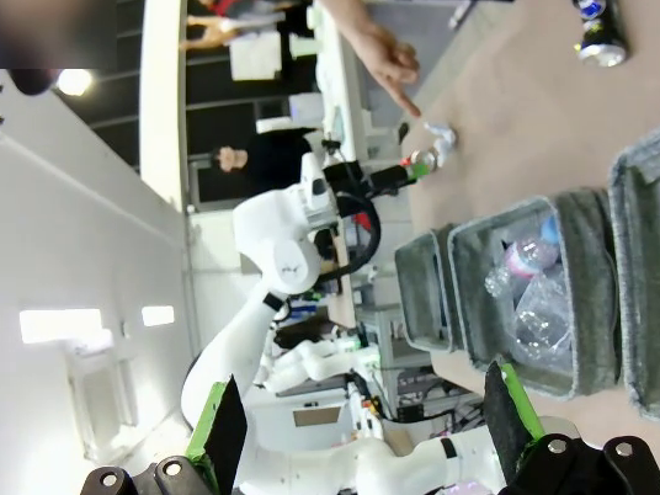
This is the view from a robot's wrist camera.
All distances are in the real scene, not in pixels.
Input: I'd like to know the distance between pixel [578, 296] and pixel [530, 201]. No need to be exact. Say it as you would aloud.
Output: Twelve centimetres
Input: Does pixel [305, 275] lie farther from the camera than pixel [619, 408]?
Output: Yes
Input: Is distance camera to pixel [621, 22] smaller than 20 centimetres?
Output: No
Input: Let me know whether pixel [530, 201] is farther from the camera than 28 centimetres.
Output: Yes
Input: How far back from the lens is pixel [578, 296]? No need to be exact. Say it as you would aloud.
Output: Forty centimetres
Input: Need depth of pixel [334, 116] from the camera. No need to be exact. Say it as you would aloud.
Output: Two hundred six centimetres
